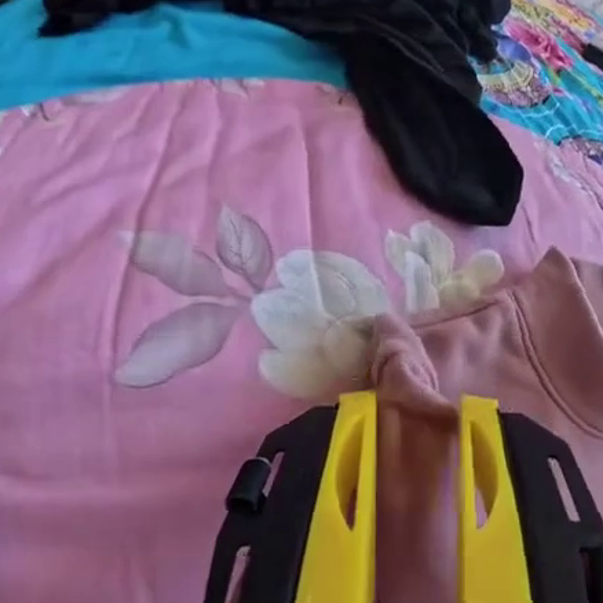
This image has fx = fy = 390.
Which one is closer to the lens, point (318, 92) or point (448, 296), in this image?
point (448, 296)

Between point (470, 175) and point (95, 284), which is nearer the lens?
point (95, 284)

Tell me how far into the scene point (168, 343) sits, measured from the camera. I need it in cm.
about 18.1 cm

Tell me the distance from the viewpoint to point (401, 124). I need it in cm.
about 27.6 cm

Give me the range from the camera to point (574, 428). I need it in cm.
about 17.9 cm

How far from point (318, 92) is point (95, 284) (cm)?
about 21.8 cm

